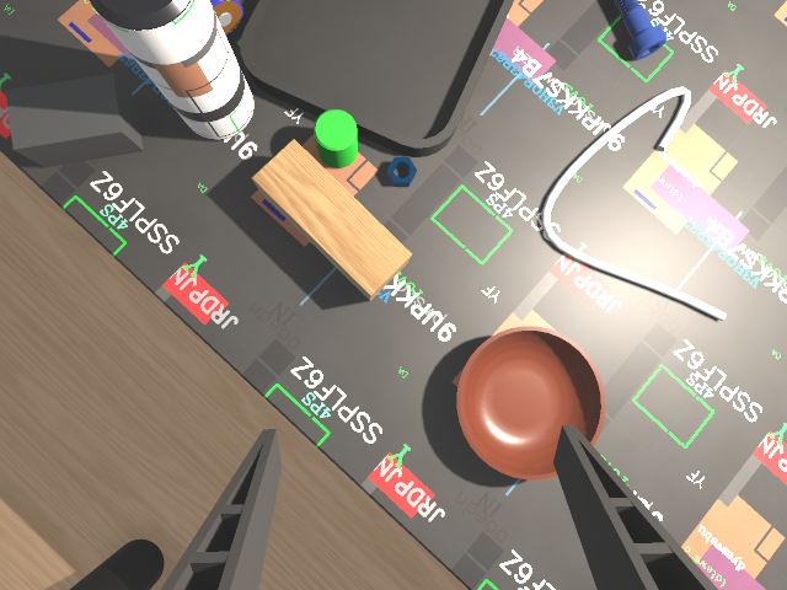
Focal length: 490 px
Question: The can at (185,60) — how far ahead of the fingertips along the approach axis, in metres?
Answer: approximately 0.204 metres

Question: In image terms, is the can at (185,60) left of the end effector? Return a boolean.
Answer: true

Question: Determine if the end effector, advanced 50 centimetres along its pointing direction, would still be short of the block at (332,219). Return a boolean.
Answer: false

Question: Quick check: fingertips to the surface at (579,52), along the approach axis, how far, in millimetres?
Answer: approximately 336 millimetres

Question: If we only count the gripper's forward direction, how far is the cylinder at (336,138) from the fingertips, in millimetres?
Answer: approximately 249 millimetres

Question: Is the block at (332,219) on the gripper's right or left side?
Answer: left

